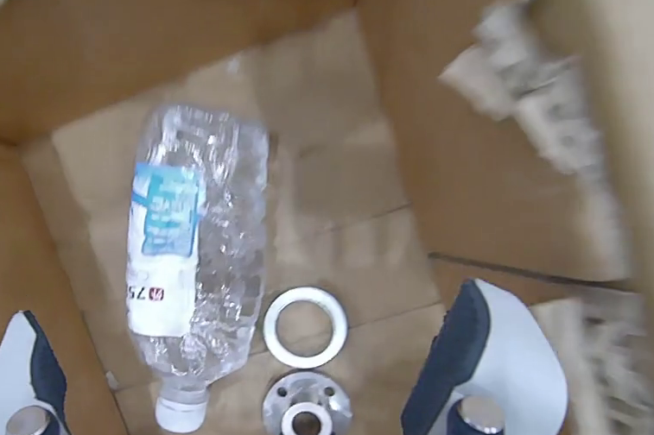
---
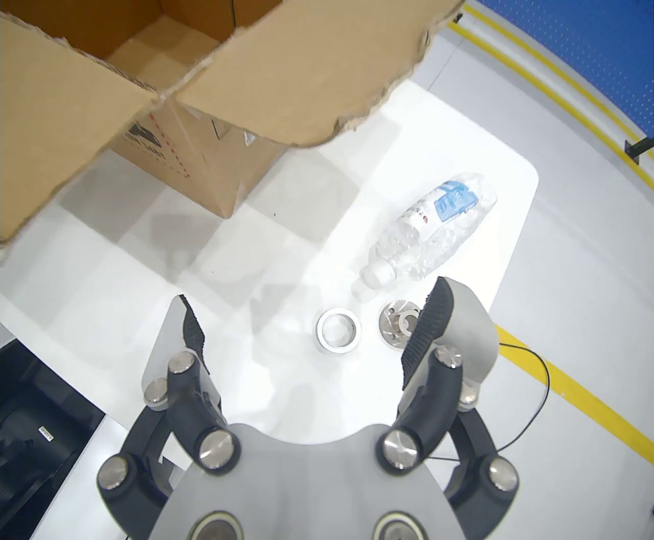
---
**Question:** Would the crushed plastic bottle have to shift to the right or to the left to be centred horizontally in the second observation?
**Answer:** left

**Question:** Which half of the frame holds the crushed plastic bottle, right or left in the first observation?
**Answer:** left

